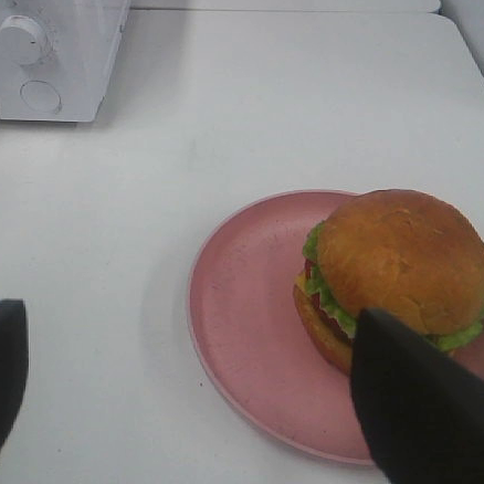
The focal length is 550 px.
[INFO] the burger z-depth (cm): 29.8
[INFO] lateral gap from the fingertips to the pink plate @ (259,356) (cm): 4.0 right
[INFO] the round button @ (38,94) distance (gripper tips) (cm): 44.1
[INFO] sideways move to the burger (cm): 10.5 right
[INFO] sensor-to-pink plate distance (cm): 35.8
